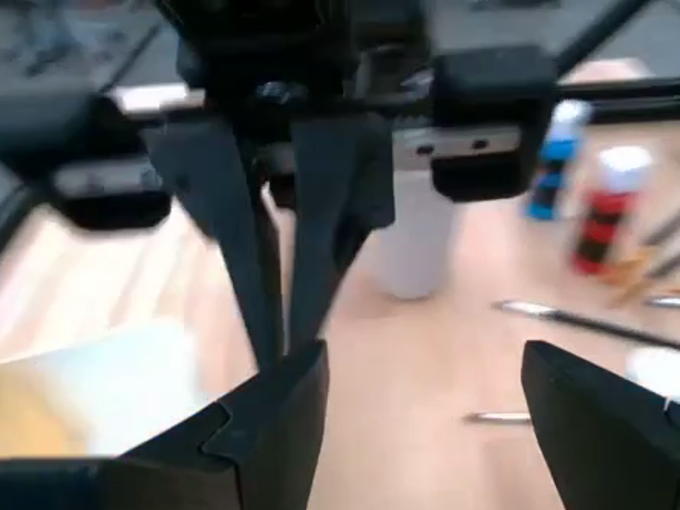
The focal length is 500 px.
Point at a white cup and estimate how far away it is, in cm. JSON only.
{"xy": [408, 250], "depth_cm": 33.4}
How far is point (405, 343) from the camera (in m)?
0.35
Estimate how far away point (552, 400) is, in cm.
9.2
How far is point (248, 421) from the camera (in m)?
0.07
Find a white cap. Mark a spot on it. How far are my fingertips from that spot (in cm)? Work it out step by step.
Where the fingertips would meet: at (429, 366), depth ~ 11.0 cm
White cap: at (627, 161), depth ~ 33.7 cm
Forward = object depth - fingertip depth = 33.7 - 11.0 = 22.7 cm
Right of the fingertips ~ 15.6 cm
Down from the fingertips ~ -10.0 cm
Straight-line distance = sqrt(forward**2 + right**2 + down**2) = sqrt(22.7**2 + 15.6**2 + (-10.0)**2) = 29.3 cm
